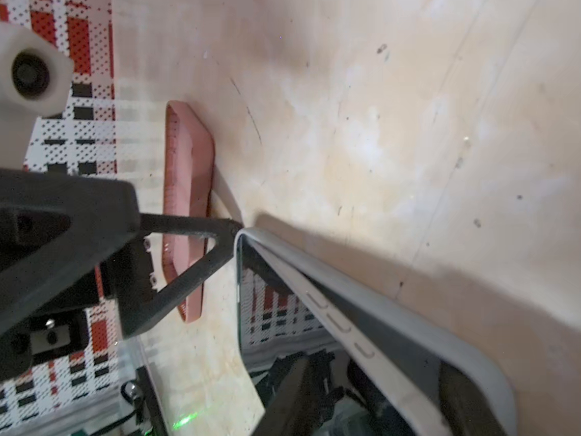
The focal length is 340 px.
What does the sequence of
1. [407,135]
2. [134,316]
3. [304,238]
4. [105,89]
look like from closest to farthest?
[407,135] < [304,238] < [134,316] < [105,89]

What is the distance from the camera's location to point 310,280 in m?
0.131

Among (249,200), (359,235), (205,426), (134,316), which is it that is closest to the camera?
(359,235)

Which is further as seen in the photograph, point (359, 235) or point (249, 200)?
point (249, 200)

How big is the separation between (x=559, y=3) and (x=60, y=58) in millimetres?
220

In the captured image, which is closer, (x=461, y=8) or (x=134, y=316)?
(x=461, y=8)

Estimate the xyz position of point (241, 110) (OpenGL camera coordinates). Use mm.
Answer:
(-24, 54, -191)

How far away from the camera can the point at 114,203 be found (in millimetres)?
120

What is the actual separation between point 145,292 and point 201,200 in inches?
2.43

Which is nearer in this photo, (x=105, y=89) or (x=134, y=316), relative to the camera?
(x=134, y=316)

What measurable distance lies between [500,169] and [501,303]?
32 mm

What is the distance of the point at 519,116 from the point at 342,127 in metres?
0.063

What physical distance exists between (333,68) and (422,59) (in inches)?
1.58

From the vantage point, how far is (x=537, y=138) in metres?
0.064

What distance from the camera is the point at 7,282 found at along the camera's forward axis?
0.115 metres

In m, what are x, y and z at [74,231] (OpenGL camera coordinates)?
(-0.060, -0.003, -0.118)

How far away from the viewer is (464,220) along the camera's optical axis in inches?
3.32

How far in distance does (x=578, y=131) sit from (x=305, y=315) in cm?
10.4

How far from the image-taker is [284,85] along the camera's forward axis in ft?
0.494

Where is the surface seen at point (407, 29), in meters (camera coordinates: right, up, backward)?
(0.033, 0.051, -0.090)

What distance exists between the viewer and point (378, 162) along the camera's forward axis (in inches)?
4.24

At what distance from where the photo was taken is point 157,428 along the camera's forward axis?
46.7cm

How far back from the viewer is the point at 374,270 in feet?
0.386
